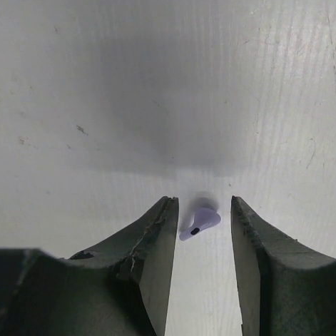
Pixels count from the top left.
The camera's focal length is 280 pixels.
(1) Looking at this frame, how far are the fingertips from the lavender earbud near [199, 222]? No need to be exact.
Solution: 2 centimetres.
